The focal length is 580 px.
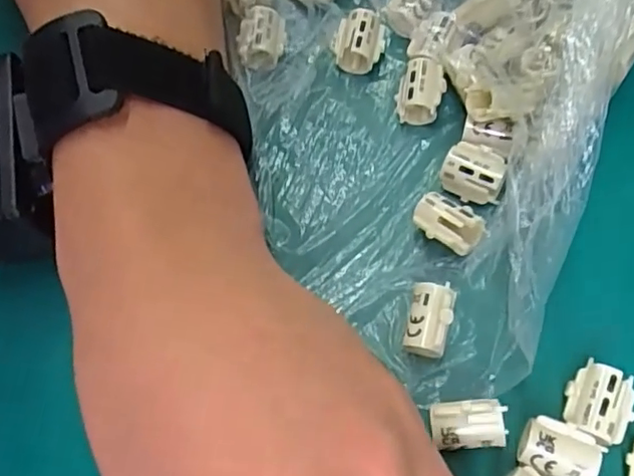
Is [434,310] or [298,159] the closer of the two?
[434,310]

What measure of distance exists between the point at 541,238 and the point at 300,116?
10.7cm

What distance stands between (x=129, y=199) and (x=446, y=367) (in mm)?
111

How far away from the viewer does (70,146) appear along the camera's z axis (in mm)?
172

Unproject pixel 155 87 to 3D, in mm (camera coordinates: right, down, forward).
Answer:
(-48, -45, 179)

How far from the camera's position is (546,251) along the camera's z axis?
16.7 cm

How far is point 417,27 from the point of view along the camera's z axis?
0.751ft

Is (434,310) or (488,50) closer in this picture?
(434,310)

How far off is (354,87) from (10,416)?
0.17 m

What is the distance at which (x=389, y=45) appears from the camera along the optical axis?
0.24 m

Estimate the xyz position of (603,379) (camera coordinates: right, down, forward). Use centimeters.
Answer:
(8.8, 4.3, 17.2)

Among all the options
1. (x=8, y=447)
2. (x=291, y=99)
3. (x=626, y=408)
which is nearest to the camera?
(x=626, y=408)

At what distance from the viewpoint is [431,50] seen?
219 mm

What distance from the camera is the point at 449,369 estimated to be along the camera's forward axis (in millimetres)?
187

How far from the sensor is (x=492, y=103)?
0.20m

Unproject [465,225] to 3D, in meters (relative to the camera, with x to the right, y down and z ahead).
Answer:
(0.050, -0.004, 0.190)

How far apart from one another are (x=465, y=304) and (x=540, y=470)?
5.5cm

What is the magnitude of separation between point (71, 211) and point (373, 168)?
0.10 meters

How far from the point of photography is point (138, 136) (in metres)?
0.17

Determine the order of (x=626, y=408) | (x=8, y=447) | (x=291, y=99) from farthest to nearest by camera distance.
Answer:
(x=291, y=99) > (x=8, y=447) > (x=626, y=408)

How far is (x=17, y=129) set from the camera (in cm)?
19.0

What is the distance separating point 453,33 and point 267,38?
0.238 ft
